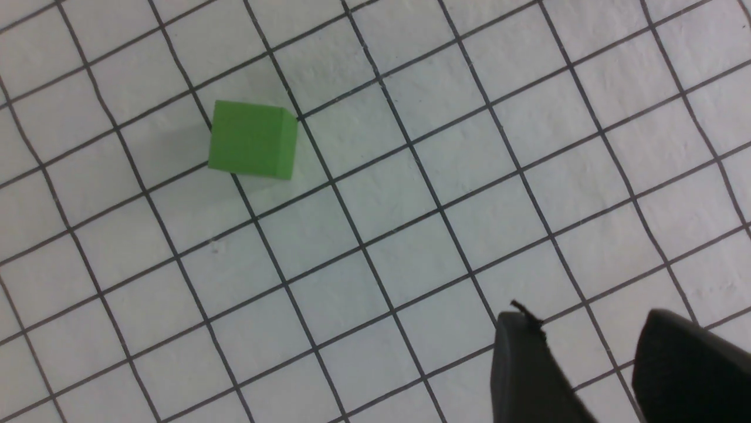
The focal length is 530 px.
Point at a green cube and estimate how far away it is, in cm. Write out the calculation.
Pixel: (254, 140)
Edges: (211, 134), (296, 144)
Size in the image = √((296 - 211)² + (144 - 134)²) = 86 px
Actual size ≈ 4.4 cm
Distance = focal length × actual size / size in the image = 530 × 4.4 / 86 = 27.1 cm
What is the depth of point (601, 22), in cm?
29.5
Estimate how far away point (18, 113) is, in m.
0.30
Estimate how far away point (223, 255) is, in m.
0.29
